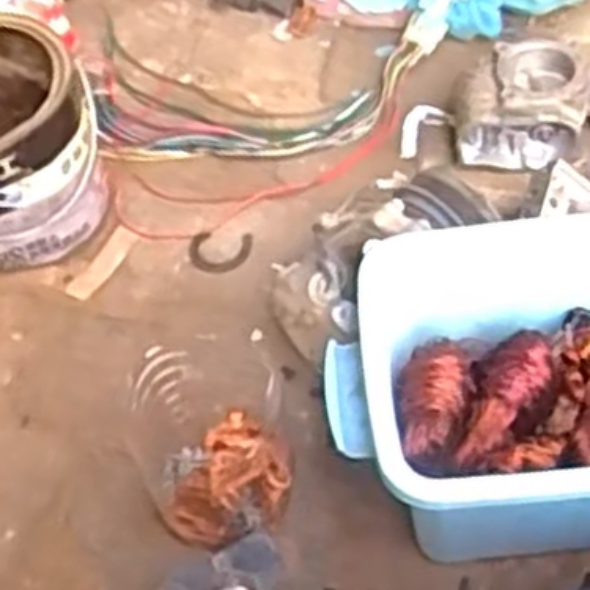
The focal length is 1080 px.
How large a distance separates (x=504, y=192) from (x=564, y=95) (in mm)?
99

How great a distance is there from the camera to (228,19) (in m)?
1.118

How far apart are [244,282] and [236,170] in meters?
0.132

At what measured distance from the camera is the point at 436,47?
1.038m

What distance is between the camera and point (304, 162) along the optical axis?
3.246 feet

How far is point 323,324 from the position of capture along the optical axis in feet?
2.526

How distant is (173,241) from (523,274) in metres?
0.345

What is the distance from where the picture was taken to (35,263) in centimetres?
94.9

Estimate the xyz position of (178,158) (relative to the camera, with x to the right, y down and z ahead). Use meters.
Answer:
(-0.106, -0.126, 1.017)

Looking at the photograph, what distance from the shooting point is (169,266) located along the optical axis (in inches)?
37.02

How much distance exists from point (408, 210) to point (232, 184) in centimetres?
23.4

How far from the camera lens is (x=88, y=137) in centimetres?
90.8

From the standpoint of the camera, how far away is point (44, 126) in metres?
0.850

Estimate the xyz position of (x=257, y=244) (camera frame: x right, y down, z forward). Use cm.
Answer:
(-3.1, -4.3, 94.0)

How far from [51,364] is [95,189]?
160mm

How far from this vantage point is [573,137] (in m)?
0.924

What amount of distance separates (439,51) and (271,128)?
179 millimetres

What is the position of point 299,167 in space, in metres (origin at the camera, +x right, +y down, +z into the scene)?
(0.005, -0.115, 0.988)
